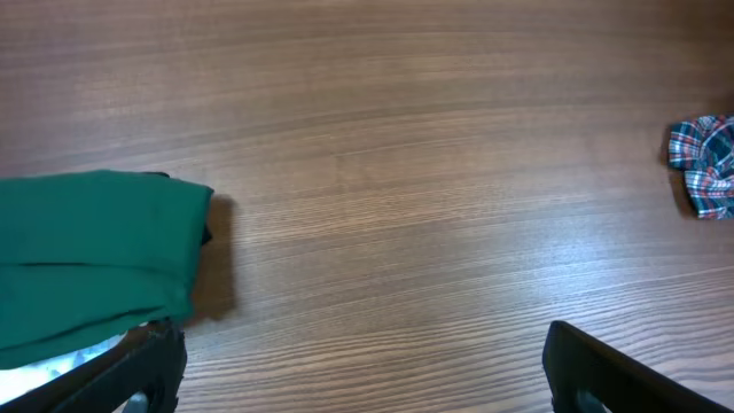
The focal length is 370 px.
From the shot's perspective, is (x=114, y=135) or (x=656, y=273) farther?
(x=656, y=273)

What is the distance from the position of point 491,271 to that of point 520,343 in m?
0.092

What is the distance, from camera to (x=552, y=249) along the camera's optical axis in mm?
489

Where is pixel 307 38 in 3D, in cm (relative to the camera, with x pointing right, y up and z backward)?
(-8.4, 23.8, -52.2)

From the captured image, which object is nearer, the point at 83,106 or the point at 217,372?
the point at 217,372

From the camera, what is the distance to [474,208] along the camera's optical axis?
0.488m

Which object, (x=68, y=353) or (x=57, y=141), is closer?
(x=68, y=353)

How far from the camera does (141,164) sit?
0.442 metres

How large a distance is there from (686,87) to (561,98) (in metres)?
0.233

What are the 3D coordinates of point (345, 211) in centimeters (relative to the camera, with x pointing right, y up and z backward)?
(-2.7, -0.5, -46.2)

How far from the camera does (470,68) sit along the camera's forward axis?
548 mm

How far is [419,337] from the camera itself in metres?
0.434

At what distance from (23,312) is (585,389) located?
39.1 centimetres

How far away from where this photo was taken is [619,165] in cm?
54.0

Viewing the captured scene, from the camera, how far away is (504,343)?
0.447m

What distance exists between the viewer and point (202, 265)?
1.383 ft

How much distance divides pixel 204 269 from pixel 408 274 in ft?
0.778

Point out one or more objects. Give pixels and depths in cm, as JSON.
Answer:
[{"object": "clothes", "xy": [92, 258], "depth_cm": 32.1}]
